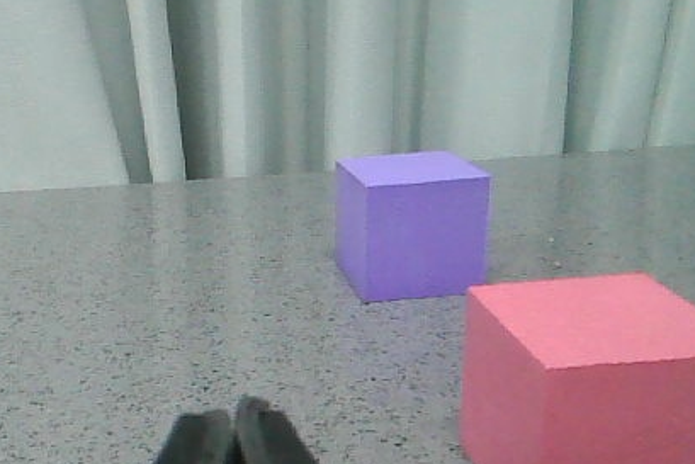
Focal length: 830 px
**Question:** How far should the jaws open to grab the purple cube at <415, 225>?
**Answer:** ~81 mm

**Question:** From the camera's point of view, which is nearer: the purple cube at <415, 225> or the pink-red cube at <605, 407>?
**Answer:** the pink-red cube

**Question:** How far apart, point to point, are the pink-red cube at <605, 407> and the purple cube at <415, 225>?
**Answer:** ~185 mm

